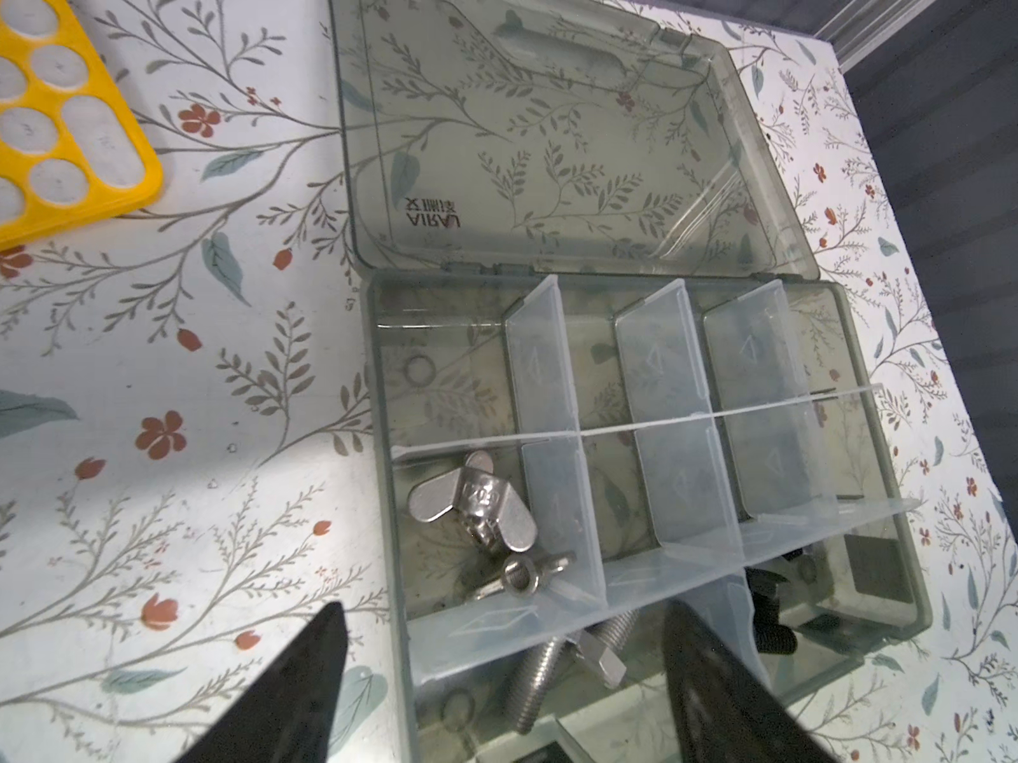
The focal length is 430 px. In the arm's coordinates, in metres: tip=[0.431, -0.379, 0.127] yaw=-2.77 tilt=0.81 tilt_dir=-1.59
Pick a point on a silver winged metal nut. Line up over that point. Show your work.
Silver winged metal nut: at (496, 517)
Going straight down, the gripper lands at: (408, 569)
Gap right in the image ≈ 0.030 m
Gap up in the image ≈ 0.021 m
Image right, in the arm's axes = (cos(yaw), sin(yaw)) = (cos(-2.77), sin(-2.77)) = (-0.932, -0.363)
Image up, in the arm's axes = (-sin(yaw), cos(yaw)) = (0.363, -0.932)
Move = gap right × image right + gap up × image up = 0.030 × (-0.932, -0.363) + 0.021 × (0.363, -0.932) = (-0.020, -0.030) m
Goal = tip + move = (0.431, -0.379) + (-0.020, -0.030) = (0.411, -0.409) m
Length of the move = √((-0.020)² + (-0.030)²) = 0.036 m
Lined up before the move (within 0.02 m)? 0.036 ≥ 0.02, so no
